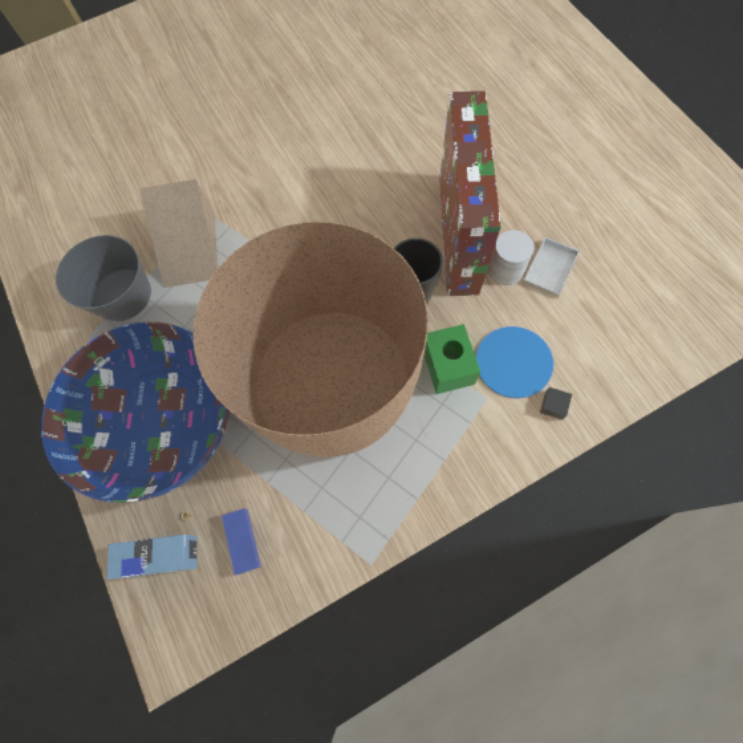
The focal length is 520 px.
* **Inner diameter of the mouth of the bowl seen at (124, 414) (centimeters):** 22.1
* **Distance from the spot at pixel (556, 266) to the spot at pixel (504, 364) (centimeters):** 17.3
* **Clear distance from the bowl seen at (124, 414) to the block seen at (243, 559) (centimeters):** 5.9
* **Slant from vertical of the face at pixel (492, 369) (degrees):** 90
